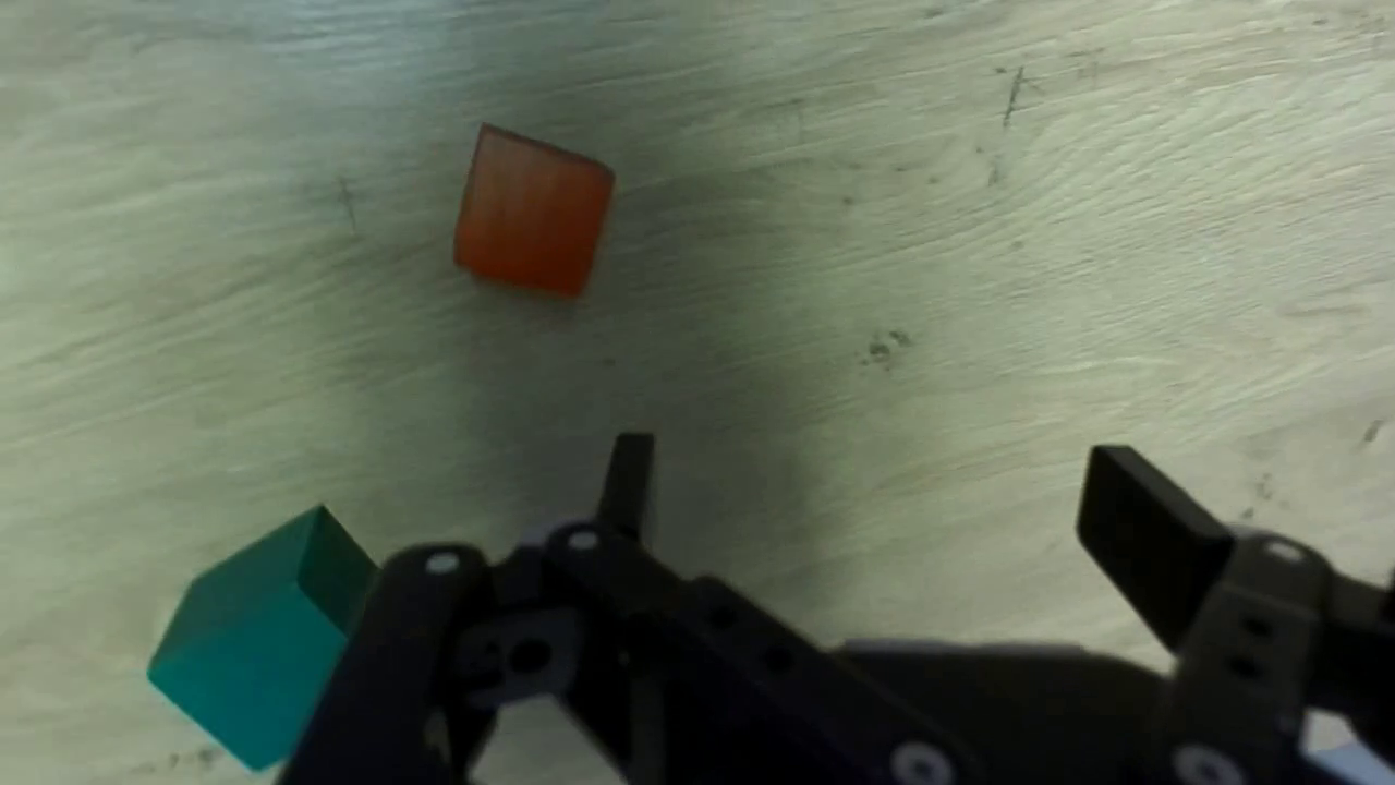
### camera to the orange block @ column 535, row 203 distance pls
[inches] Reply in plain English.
The range from the camera to the orange block @ column 535, row 203 is 8.7in.

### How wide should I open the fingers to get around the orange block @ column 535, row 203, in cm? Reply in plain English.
The orange block @ column 535, row 203 has a width of 3.8cm.

